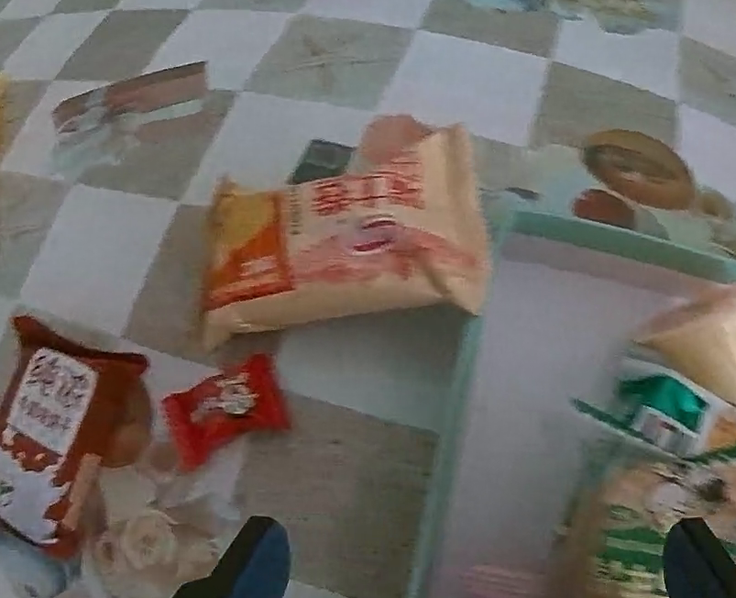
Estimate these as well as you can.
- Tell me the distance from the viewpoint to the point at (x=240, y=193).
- Maybe 203 mm.
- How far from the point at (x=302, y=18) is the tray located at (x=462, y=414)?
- About 220 mm apart.
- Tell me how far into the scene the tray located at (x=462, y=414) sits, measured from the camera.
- It's roughly 174 mm from the lens.
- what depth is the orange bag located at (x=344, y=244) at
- The depth is 166 mm.
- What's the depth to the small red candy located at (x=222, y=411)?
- It's roughly 178 mm from the lens.
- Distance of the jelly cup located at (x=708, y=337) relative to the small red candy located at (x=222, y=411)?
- Looks like 157 mm.
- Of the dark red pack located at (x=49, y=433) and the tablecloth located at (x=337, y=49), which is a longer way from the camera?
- The tablecloth.
